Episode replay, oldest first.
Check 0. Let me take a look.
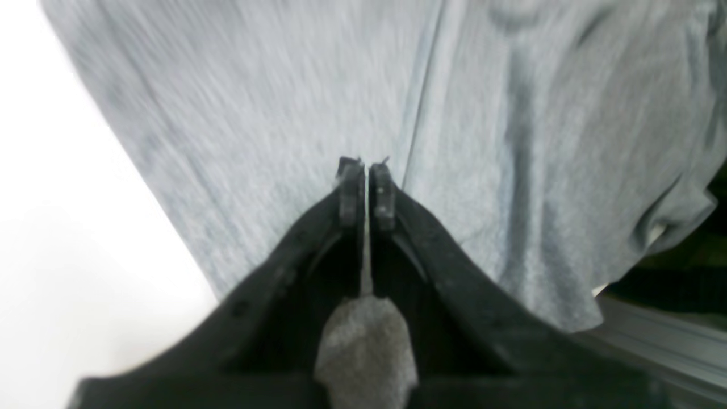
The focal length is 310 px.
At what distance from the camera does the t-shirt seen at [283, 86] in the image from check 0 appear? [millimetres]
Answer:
Around 164 mm.
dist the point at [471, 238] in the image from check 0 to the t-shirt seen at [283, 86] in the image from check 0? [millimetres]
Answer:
Around 151 mm.
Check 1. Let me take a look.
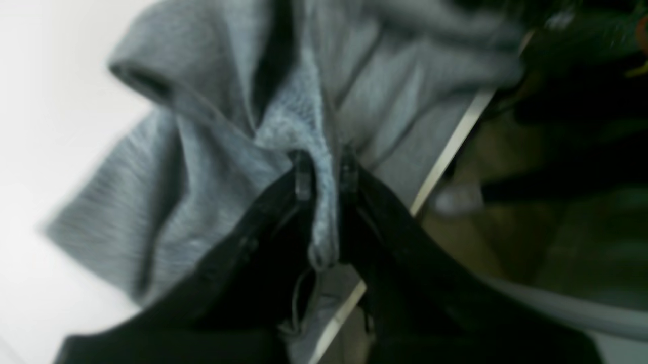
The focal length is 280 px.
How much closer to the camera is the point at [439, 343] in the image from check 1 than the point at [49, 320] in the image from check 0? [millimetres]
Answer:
107 mm.
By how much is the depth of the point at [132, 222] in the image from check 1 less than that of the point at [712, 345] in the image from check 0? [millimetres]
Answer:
106 mm.
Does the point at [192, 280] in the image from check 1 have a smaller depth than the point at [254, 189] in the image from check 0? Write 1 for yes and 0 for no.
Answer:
1
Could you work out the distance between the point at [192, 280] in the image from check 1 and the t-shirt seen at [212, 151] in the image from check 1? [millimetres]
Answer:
Around 116 mm.
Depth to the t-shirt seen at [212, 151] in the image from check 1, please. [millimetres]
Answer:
Around 162 mm.
